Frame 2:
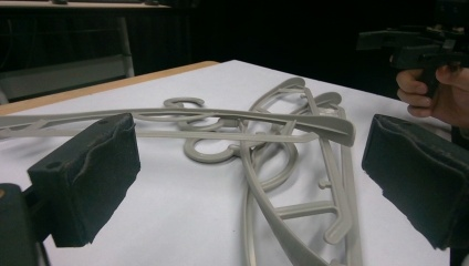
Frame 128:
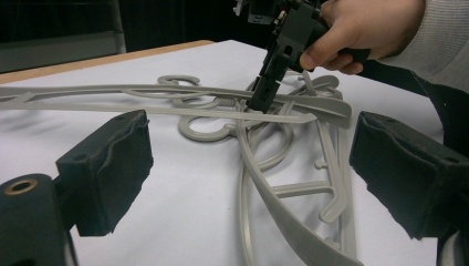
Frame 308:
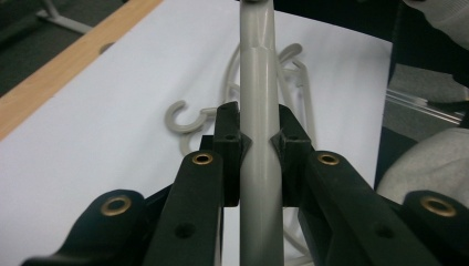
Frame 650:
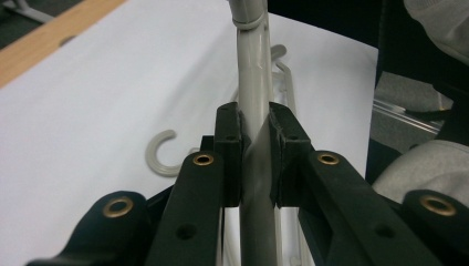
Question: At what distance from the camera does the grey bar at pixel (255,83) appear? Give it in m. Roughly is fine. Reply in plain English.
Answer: Somewhere near 0.11 meters.

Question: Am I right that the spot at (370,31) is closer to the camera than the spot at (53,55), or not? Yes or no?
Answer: No

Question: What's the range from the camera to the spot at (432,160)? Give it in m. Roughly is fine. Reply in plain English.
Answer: Roughly 0.37 meters from the viewpoint.

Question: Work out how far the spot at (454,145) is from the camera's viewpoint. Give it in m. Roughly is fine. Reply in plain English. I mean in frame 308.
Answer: The depth is 0.38 meters.

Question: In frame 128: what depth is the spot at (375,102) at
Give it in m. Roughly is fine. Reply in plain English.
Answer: 0.41 meters.

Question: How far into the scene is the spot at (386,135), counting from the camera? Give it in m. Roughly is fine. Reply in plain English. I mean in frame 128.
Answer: Approximately 0.08 meters.

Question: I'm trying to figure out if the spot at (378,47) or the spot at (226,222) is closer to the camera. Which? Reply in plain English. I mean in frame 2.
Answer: Pretty sure it's the spot at (226,222).

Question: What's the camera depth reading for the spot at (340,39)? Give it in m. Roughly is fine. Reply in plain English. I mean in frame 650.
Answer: Depth: 0.48 meters.

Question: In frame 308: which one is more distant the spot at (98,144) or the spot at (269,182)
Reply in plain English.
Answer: The spot at (98,144) is further.

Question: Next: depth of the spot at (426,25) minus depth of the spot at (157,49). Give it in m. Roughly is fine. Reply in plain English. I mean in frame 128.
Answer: About -0.36 meters.

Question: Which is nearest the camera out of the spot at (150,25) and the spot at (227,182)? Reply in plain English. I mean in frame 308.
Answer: Going with the spot at (227,182).

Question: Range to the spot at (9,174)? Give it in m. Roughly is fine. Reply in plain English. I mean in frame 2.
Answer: 0.23 meters.

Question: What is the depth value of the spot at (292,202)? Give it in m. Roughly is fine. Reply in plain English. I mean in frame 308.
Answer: It's about 0.09 meters away.

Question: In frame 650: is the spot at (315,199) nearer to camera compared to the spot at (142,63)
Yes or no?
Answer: Yes

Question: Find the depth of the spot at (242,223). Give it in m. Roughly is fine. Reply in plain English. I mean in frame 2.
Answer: Roughly 0.20 meters from the viewpoint.

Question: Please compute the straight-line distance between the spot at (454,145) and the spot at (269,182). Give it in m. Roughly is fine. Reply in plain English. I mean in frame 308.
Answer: Straight line: 0.45 meters.

